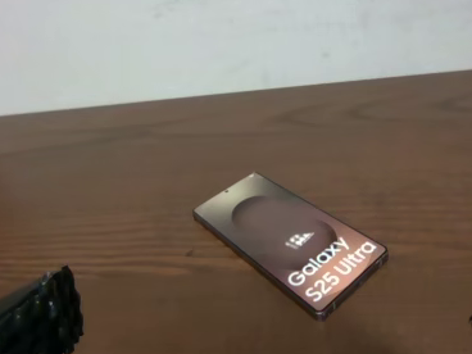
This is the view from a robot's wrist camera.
How far away along the pointing direction is the phone at pixel (309, 253) from the gripper fingertips? 17.9 cm
need to line the fingers up with the phone at pixel (309, 253), which way, left or right? right
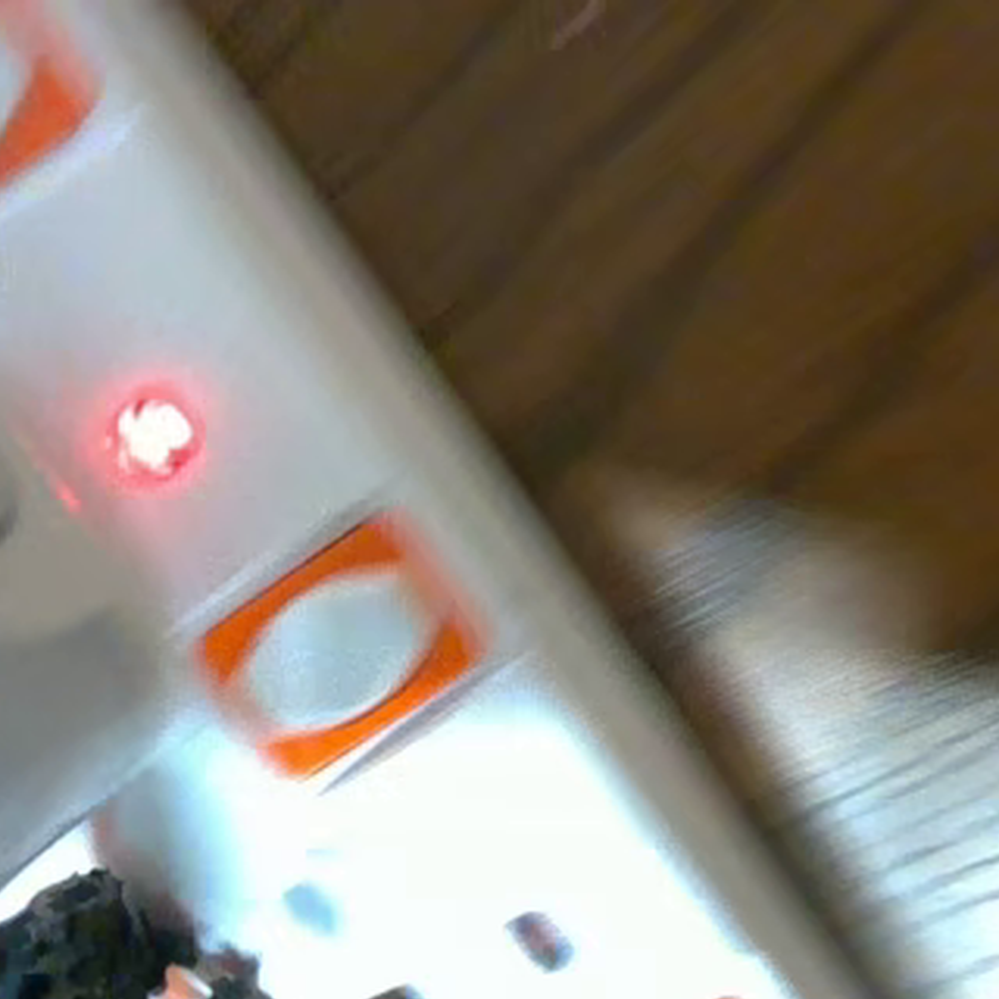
need to line the fingers up with the red light at pixel (157, 438), which way, left or right? left
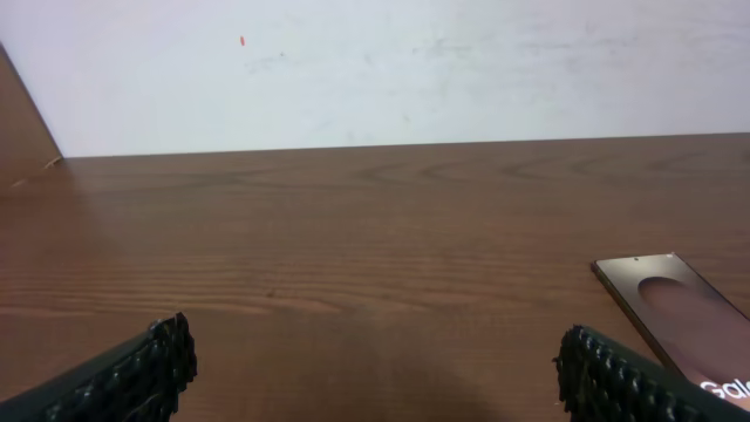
need to line the fingers up with the phone at pixel (694, 327), which way, left or right? right
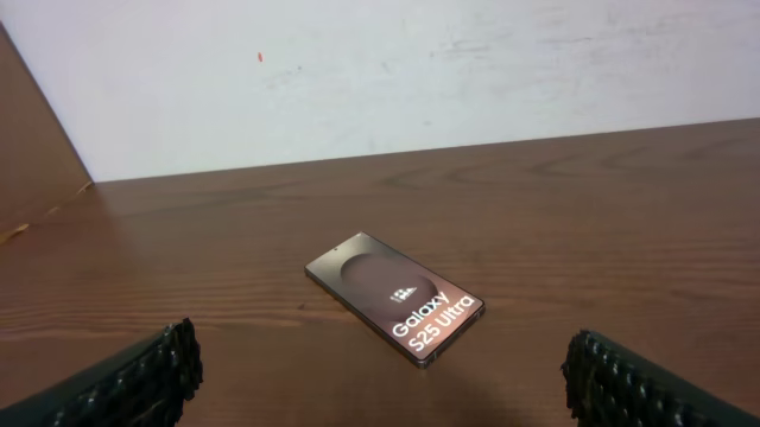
need to line the fingers up with the phone at pixel (412, 306), which way, left or right? right
